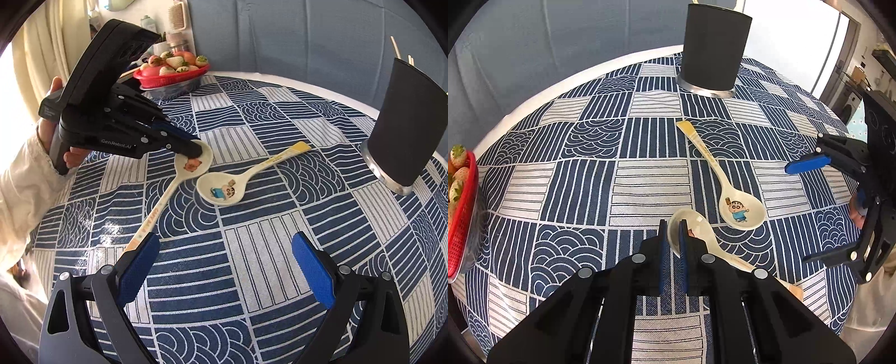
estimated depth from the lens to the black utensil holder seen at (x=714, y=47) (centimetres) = 19.3
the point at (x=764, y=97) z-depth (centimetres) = 29.7
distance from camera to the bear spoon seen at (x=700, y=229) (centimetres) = 13.1
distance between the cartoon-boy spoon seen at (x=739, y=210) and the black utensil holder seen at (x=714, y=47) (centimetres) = 23.2
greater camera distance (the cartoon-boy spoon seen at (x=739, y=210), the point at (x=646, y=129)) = point at (x=646, y=129)
